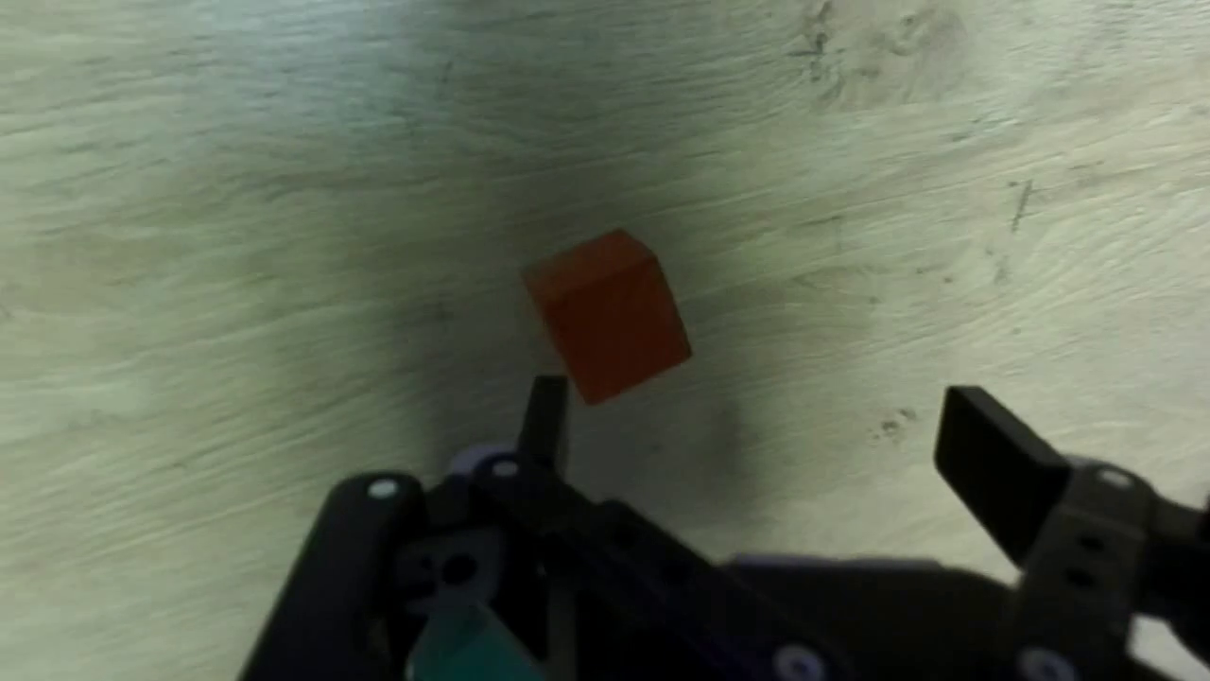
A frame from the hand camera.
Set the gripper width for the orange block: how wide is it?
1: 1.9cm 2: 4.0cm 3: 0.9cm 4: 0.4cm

2

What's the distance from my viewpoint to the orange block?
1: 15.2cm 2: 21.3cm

2

